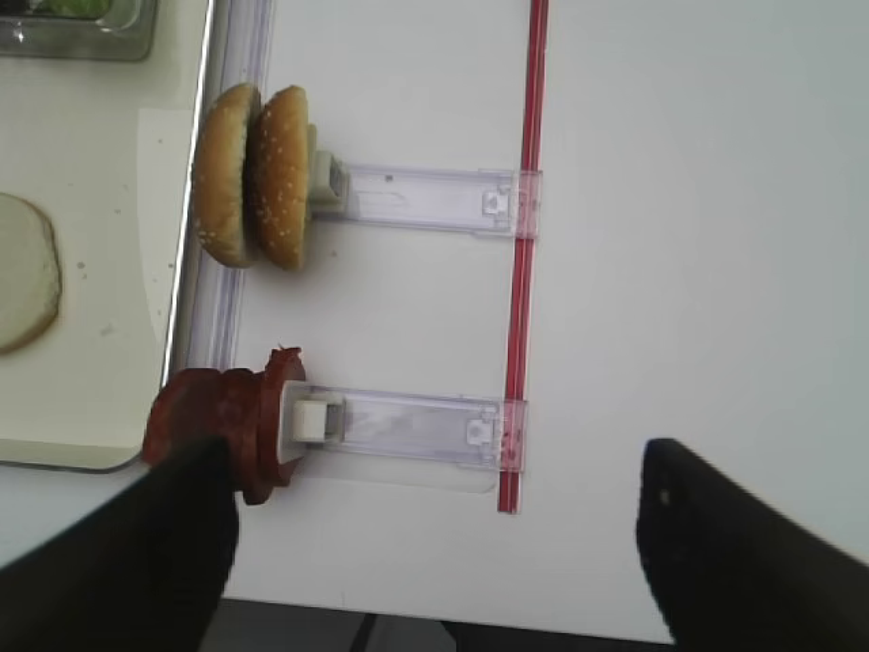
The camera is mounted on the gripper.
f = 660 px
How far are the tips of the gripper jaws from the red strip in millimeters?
Roughly 266 millimetres.
